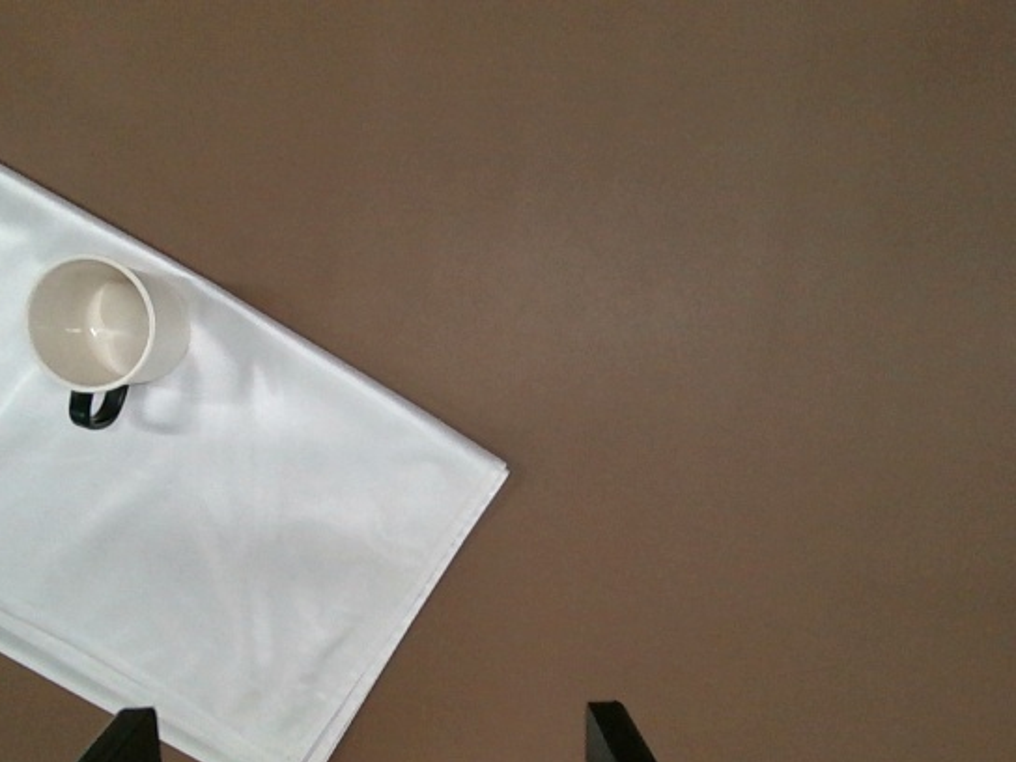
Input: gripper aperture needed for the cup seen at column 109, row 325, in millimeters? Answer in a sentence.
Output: The true width of the cup seen at column 109, row 325 is 103 mm.
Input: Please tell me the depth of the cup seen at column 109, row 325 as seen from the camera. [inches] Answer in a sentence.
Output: The camera sees the cup seen at column 109, row 325 at a depth of 22.7 in.
